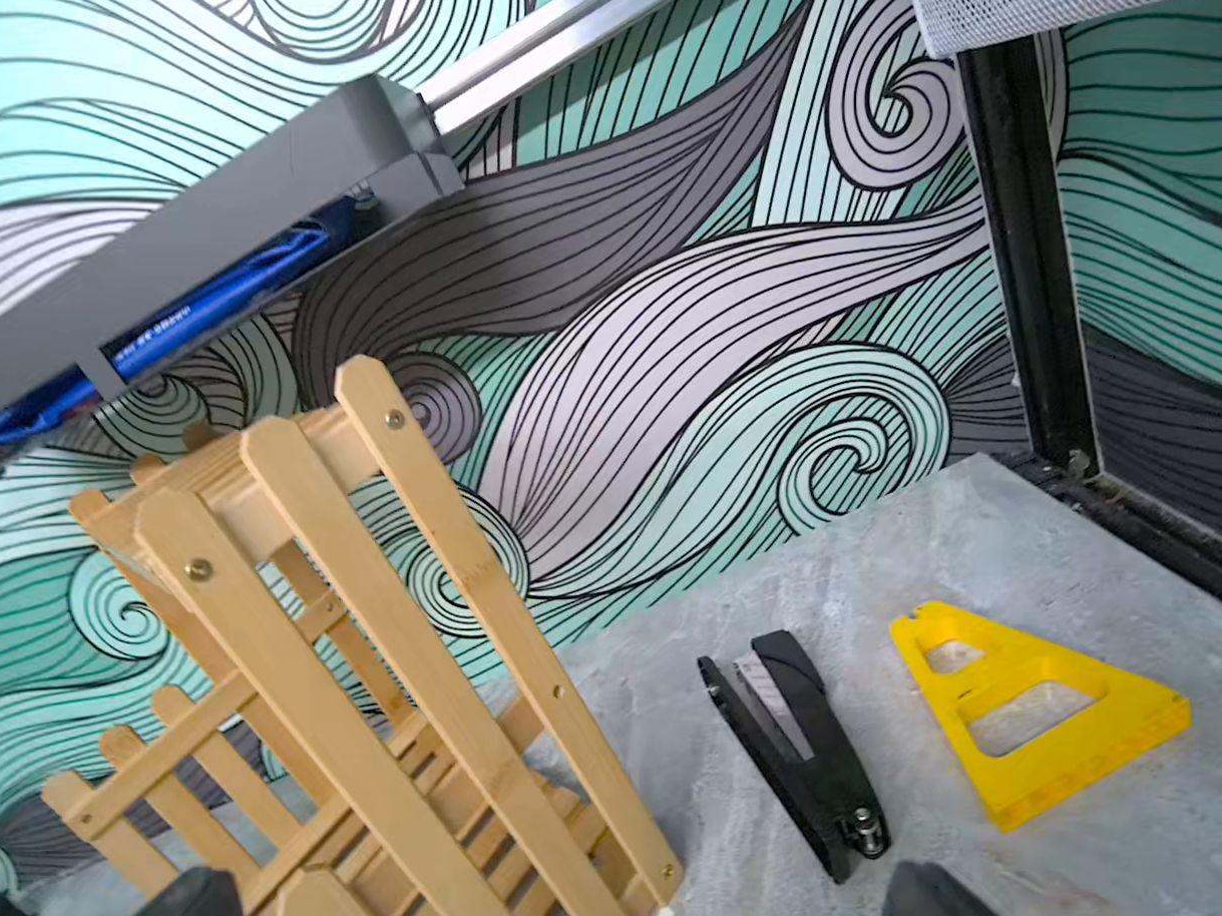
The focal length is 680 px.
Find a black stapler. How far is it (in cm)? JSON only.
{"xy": [775, 708], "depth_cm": 38.2}
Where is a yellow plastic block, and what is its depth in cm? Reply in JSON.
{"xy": [1136, 716], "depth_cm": 29.3}
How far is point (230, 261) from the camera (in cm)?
33.7
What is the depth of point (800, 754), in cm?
35.2
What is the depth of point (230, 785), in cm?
49.3
